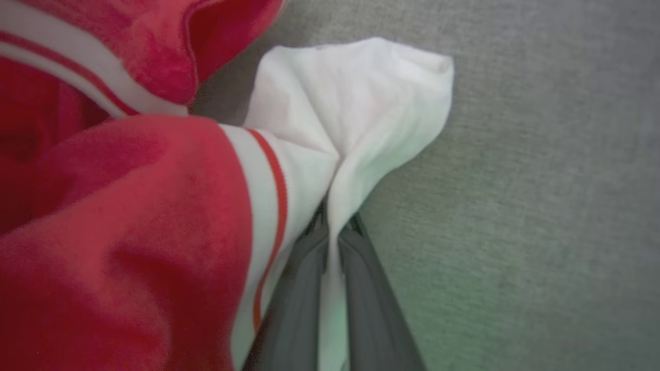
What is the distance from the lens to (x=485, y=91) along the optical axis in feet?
0.294

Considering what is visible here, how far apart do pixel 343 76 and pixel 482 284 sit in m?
0.091

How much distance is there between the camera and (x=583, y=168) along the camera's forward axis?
0.083 meters

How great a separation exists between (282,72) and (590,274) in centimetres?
13.1

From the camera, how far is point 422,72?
0.091 m

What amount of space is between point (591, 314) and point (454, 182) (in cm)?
6.6

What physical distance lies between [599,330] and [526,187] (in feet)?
0.187

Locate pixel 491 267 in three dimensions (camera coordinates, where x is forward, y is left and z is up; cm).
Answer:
(8.8, -5.8, -3.0)

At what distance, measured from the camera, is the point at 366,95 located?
92mm

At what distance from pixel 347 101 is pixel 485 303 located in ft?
0.291

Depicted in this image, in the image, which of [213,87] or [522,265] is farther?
[213,87]

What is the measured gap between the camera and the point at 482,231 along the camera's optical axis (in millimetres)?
89

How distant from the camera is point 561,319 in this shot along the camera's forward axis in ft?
0.277

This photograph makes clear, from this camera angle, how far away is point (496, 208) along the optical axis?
0.088 metres

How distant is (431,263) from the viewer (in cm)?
9.2

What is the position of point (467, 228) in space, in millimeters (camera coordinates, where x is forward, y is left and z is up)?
(90, -50, -16)

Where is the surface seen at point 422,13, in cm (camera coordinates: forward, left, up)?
(9.5, -3.6, 6.5)

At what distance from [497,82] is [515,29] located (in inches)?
0.84

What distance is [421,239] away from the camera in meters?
0.093

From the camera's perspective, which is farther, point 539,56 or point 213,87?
point 213,87
